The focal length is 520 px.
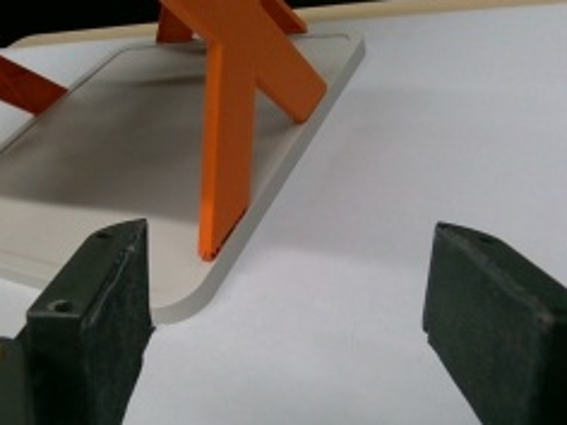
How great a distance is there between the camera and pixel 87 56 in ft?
1.676

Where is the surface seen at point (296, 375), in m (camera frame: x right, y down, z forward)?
(0.005, 0.061, 0.194)

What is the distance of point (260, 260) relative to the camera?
0.799 feet

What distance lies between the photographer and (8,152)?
1.224ft

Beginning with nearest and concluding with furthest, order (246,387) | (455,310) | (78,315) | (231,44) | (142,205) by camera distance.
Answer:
1. (78,315)
2. (455,310)
3. (246,387)
4. (231,44)
5. (142,205)

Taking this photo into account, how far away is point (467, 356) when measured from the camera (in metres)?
0.090

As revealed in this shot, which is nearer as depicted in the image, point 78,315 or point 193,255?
point 78,315

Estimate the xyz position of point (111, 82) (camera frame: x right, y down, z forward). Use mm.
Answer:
(-142, -107, 422)

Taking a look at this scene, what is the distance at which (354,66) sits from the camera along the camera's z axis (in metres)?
0.355

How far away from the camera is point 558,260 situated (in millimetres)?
208

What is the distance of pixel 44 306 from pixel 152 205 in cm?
21.7

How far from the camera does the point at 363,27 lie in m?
0.402

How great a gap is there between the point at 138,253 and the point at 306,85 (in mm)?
219

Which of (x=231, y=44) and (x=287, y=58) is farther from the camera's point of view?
(x=287, y=58)

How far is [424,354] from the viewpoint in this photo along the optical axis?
0.191 metres

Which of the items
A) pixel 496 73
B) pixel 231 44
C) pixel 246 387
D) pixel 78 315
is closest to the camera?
pixel 78 315

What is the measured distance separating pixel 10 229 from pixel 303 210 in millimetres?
176

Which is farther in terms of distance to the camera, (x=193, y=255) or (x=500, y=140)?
(x=500, y=140)

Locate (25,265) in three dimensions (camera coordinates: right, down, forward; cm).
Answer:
(-13.7, 2.8, 26.6)

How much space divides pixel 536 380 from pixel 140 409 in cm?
16.3

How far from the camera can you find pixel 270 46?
0.253 metres

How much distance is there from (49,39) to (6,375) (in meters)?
0.685

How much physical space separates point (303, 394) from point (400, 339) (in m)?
0.041
